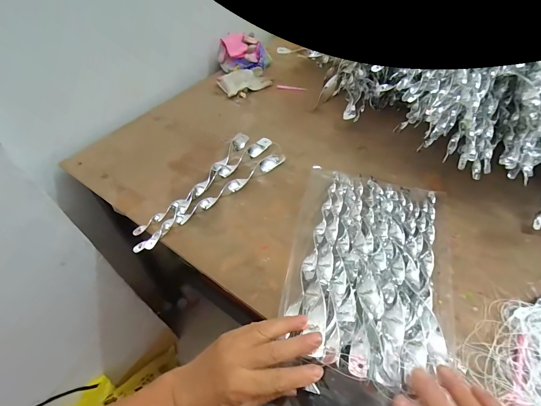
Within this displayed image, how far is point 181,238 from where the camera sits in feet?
1.49

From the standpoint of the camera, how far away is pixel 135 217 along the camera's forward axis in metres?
0.50

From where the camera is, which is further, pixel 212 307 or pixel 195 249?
pixel 212 307

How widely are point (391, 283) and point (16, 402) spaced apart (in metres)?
0.76

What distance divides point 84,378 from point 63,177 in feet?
1.70

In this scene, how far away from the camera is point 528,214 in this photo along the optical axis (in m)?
0.44

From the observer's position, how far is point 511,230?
439 millimetres

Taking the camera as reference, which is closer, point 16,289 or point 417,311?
point 417,311

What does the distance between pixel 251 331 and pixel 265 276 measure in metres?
0.10

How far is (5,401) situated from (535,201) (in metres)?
0.99

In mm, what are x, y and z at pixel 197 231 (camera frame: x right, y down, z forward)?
(-112, 45, 462)

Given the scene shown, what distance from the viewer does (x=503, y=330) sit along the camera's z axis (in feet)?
1.13

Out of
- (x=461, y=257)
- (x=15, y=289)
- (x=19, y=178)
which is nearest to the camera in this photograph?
(x=461, y=257)

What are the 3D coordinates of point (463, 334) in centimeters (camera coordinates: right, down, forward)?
(22.3, 15.2, 34.6)

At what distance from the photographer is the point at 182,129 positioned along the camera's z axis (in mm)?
678

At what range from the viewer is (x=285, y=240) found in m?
0.43

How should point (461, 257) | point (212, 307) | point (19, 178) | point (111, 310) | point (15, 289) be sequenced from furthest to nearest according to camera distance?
point (212, 307) > point (111, 310) > point (15, 289) > point (19, 178) > point (461, 257)

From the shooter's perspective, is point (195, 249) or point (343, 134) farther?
point (343, 134)

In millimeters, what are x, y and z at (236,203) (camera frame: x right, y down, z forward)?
(-56, 1, 495)

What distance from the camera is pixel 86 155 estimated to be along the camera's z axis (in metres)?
0.58

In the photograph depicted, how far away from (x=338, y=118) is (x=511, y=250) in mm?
386

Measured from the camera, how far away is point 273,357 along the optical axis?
288 millimetres

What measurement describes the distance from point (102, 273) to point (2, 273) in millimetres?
220
